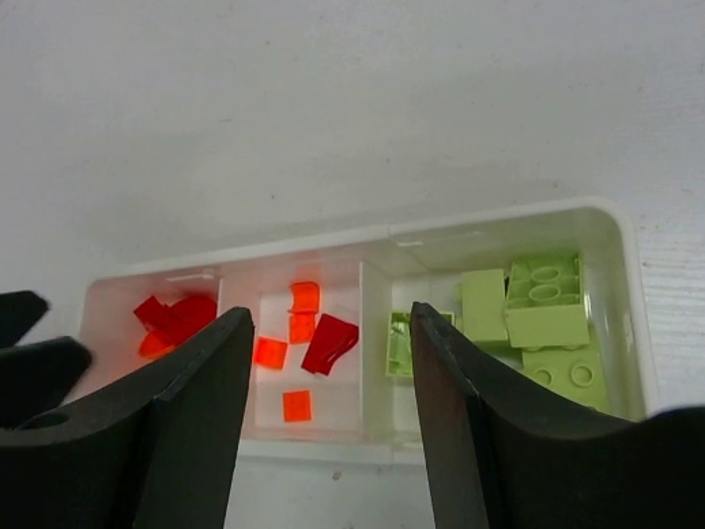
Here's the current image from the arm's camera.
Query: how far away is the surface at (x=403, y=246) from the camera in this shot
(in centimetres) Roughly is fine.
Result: 24 centimetres
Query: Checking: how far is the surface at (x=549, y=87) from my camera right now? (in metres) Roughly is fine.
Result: 0.28 metres
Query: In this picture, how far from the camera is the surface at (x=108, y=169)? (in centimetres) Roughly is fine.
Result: 44 centimetres
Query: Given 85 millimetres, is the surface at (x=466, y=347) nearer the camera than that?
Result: No
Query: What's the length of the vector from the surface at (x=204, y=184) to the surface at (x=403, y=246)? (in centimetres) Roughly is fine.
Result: 19 centimetres
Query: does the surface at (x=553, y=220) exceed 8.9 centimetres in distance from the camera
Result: Yes
